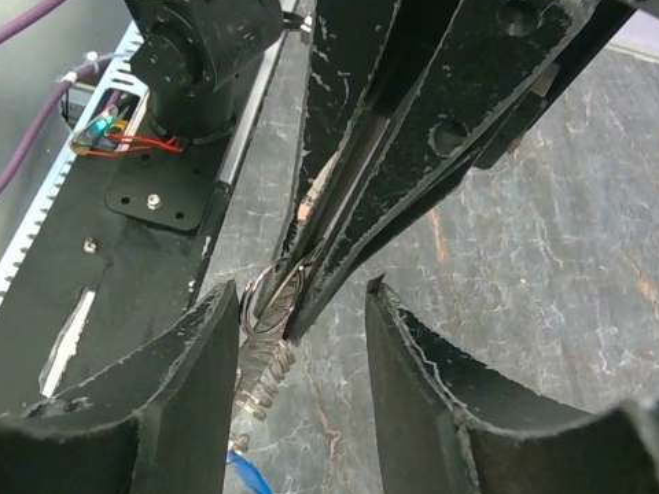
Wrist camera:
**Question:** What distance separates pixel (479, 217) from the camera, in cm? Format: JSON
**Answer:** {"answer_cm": 48}

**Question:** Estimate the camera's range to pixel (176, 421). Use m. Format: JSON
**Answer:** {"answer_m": 0.08}

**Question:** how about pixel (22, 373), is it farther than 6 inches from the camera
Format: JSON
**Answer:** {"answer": true}

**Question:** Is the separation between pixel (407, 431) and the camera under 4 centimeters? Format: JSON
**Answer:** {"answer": false}

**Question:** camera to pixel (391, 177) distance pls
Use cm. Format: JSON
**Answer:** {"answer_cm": 14}

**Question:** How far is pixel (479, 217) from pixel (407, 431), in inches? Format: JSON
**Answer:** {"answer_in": 16}

